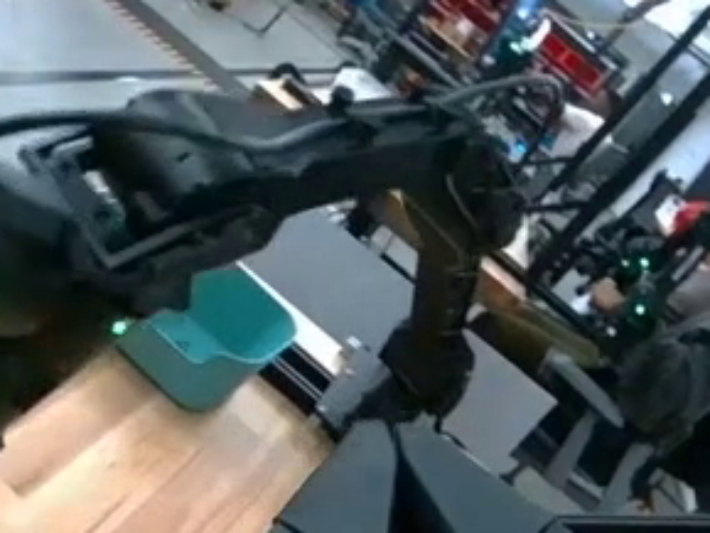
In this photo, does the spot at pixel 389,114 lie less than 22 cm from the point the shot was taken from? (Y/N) N
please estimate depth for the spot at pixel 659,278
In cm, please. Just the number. 200
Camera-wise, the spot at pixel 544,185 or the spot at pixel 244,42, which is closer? spot at pixel 544,185
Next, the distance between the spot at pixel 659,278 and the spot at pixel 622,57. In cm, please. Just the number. 319
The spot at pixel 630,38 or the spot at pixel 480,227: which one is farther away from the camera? spot at pixel 630,38
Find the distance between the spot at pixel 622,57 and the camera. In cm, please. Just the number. 482
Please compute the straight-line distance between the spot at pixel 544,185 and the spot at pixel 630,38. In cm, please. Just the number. 288
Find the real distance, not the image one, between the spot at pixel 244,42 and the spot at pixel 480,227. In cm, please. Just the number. 529
